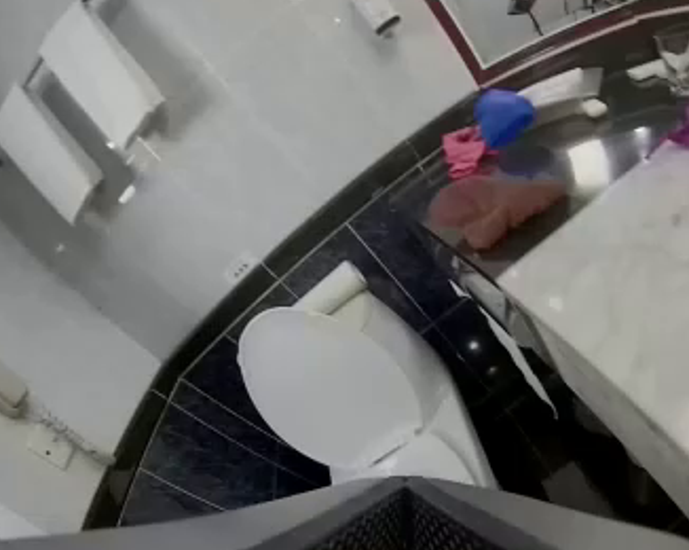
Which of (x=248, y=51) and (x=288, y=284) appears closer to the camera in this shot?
(x=248, y=51)

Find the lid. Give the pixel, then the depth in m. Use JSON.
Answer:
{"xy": [326, 386], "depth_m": 0.727}

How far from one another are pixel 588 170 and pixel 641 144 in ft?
0.247

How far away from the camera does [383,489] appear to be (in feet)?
0.285

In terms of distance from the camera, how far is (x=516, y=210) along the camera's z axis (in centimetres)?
30.5

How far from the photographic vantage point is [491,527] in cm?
5.9

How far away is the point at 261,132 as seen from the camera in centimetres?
71.5

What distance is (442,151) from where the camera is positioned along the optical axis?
74.5 cm

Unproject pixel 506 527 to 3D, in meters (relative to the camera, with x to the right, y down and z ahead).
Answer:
(0.038, 0.062, 0.057)

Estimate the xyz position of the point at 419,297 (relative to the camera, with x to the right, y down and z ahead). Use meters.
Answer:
(0.213, 0.062, 0.892)

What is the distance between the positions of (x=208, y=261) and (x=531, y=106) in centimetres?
78.8

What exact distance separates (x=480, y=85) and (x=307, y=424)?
3.051 ft

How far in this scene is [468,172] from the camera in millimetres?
566

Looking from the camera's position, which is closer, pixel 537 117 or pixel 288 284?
pixel 537 117

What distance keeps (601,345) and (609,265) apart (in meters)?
0.081

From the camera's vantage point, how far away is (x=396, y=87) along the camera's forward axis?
0.690 m

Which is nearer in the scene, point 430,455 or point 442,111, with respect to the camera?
point 430,455

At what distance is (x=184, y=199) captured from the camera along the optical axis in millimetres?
757
